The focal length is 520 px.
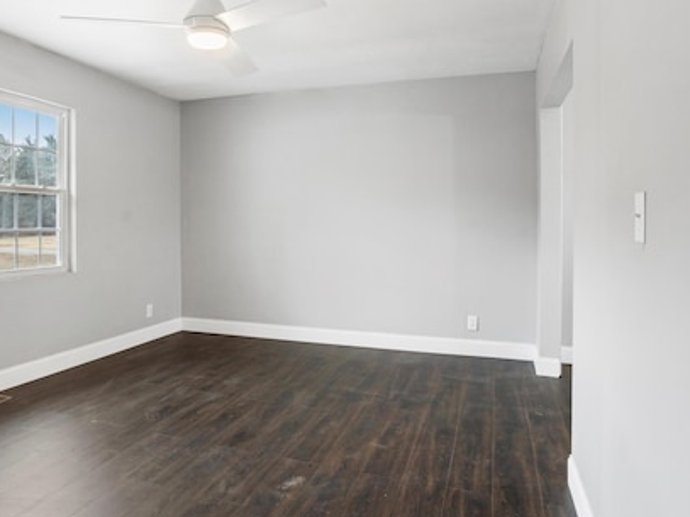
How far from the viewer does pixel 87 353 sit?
14.4 feet

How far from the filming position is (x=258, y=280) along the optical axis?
5.56 m

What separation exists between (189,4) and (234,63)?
46cm

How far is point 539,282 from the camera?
14.6 ft

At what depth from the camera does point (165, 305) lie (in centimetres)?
553

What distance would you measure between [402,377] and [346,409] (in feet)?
2.89

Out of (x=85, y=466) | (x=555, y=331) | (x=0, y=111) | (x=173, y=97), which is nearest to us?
(x=85, y=466)

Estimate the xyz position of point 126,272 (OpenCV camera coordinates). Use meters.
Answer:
(-2.16, 0.13, 4.90)

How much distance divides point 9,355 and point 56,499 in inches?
73.9

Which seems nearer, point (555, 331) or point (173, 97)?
point (555, 331)

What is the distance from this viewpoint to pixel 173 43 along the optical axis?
3726 millimetres

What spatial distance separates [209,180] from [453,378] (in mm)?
3264

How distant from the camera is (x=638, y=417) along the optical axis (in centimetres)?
159

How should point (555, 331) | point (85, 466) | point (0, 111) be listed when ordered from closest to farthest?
1. point (85, 466)
2. point (0, 111)
3. point (555, 331)

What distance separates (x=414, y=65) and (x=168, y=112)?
2.68 m

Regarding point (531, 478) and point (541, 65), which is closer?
point (531, 478)

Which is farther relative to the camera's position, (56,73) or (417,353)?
(417,353)

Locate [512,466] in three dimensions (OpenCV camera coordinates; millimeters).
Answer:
(838, 1065, 2854)

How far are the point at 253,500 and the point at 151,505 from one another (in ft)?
1.48

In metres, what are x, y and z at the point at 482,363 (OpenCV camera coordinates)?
(1.17, 0.91, 4.79)

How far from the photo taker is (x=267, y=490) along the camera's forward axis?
8.04ft

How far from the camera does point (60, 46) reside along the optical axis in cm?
376

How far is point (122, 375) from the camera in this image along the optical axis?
4.08 m
